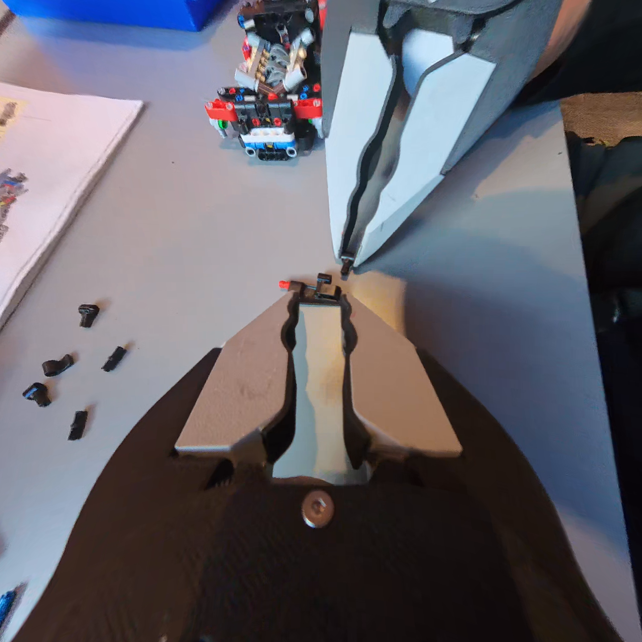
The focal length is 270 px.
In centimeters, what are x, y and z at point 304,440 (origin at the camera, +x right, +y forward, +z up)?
(-0.9, 14.5, -6.5)

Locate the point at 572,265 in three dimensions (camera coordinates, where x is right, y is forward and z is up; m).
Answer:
(0.147, 0.158, 0.032)

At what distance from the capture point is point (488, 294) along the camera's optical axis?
0.16 m

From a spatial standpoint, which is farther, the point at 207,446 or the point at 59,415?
the point at 59,415

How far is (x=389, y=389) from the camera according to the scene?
0.08 meters

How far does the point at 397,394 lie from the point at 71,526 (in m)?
0.19

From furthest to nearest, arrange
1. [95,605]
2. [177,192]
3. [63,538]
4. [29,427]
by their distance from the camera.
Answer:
[177,192]
[29,427]
[63,538]
[95,605]

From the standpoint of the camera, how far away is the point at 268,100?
0.587 ft

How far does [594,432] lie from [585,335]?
0.05 m

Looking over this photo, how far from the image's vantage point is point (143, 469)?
60mm

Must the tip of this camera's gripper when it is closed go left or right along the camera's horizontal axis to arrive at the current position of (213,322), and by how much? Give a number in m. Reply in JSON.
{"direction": "left", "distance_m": 0.069}

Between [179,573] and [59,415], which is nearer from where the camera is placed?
[179,573]

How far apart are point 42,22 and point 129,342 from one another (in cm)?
44.2

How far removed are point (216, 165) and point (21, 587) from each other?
0.28 metres

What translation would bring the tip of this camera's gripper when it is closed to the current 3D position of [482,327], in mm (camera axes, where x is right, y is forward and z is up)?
(92, 1, -19)

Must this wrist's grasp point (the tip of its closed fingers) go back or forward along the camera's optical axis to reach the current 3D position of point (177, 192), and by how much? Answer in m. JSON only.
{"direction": "forward", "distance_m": 0.058}

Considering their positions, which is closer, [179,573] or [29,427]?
[179,573]

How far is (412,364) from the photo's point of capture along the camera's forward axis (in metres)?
0.09

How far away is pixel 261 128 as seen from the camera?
0.633 feet

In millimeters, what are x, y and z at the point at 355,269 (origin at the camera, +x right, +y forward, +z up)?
(22, 173, 33)

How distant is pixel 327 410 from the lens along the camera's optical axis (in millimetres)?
149

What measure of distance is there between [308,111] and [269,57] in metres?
0.06

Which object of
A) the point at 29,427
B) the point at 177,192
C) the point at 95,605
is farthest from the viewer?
the point at 177,192

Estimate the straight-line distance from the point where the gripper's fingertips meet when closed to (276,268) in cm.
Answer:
4.5

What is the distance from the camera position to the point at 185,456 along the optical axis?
0.06m

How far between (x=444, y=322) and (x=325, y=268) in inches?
3.14

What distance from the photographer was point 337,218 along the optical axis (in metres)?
0.15
